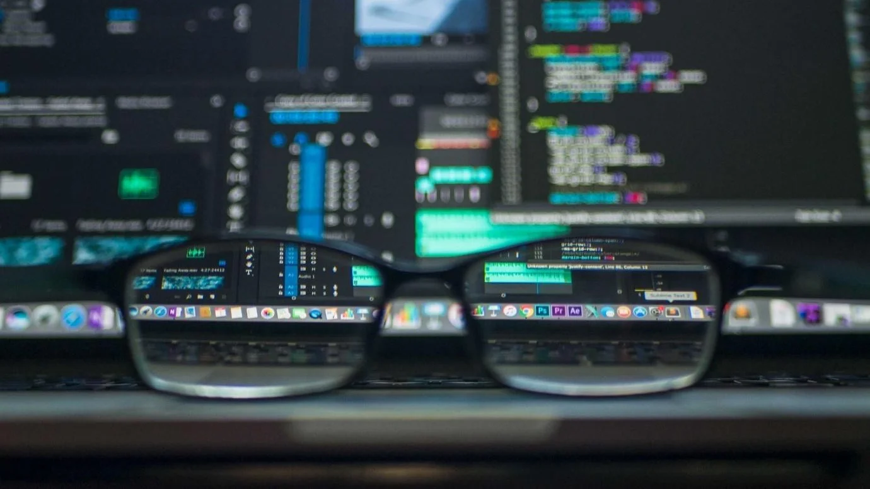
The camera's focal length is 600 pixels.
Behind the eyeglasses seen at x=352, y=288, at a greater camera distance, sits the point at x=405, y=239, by three centimetres.
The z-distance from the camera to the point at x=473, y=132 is seventeen centimetres.
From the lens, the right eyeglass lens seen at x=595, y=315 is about thirteen centimetres away.
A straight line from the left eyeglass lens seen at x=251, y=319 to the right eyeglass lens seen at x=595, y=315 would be eight centimetres long.
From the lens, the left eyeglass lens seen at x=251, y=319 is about thirteen centimetres away.
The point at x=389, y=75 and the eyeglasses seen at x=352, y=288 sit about seven centimetres from each other.
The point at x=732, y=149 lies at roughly sixteen centimetres from the camera.
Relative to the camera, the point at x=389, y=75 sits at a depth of seventeen centimetres.
